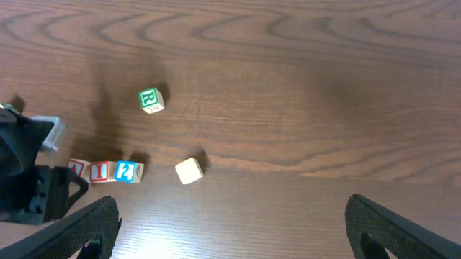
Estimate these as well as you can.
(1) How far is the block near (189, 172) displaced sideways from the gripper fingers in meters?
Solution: left by 0.059
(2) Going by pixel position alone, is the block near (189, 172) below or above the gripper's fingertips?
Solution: above
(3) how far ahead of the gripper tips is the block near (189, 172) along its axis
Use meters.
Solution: 0.216
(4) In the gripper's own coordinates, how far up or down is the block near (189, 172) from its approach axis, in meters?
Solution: down by 0.132
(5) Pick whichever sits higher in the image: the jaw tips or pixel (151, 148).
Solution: pixel (151, 148)
